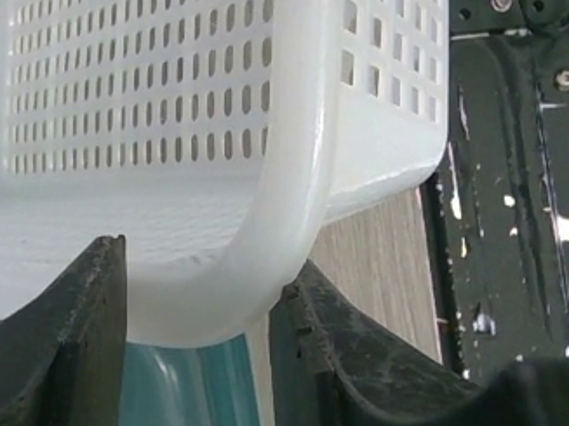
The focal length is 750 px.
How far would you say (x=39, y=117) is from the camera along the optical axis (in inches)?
12.33

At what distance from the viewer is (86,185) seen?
0.959 ft

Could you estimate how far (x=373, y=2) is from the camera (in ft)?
0.56

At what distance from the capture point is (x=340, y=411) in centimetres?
6.8

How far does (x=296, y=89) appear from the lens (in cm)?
12.1

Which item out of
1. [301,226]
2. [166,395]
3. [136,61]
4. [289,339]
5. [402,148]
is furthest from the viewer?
[166,395]

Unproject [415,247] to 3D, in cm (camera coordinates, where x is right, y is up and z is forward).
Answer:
(6.9, -1.8, 41.4)

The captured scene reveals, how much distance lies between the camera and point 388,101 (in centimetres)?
18.5

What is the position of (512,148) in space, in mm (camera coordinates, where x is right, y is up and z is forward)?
(122, 35, 420)

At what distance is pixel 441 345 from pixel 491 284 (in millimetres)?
42

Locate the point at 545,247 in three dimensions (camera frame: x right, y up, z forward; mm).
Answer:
(138, -18, 420)

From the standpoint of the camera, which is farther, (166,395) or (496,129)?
(496,129)

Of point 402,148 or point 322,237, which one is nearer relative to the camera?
point 402,148

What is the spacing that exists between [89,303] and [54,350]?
1.8cm

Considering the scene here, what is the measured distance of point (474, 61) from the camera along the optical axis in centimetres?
41.8

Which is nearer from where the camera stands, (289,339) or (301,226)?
(289,339)

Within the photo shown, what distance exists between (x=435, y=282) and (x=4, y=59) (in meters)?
0.25

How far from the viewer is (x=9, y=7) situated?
1.069 ft

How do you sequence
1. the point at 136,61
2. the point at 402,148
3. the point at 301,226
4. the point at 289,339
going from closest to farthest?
the point at 289,339
the point at 301,226
the point at 402,148
the point at 136,61

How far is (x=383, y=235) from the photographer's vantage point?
0.41m

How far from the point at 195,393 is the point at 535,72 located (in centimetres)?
24.9

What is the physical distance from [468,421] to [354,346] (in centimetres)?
5.0

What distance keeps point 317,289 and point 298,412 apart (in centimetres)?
2.9
